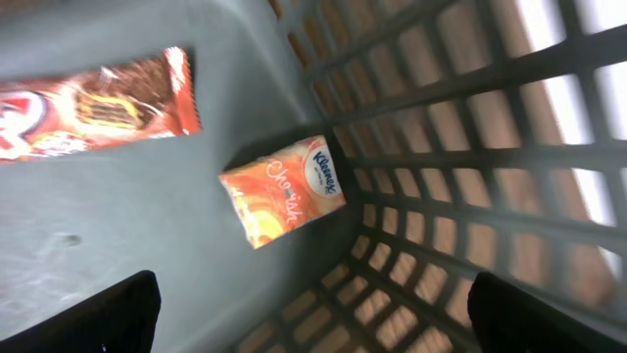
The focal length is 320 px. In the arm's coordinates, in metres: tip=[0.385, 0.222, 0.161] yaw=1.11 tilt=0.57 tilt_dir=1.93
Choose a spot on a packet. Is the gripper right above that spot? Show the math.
Packet: pixel (284, 189)
Going straight down, the gripper lands at: (239, 219)
Gap right in the image ≈ 0.028 m
Gap up in the image ≈ 0.020 m
Image right, in the arm's axes = (cos(yaw), sin(yaw)) = (cos(1.11), sin(1.11)) = (0.445, 0.896)
Image up, in the arm's axes = (-sin(yaw), cos(yaw)) = (-0.896, 0.445)
Move = gap right × image right + gap up × image up = 0.028 × (0.445, 0.896) + 0.020 × (-0.896, 0.445) = (-0.005, 0.034) m
Goal = tip + move = (0.385, 0.222) + (-0.005, 0.034) = (0.380, 0.256) m
Length of the move = √((-0.005)² + 0.034²) = 0.034 m
Lined up (within 0.02 m)? 0.034 ≥ 0.02, so no
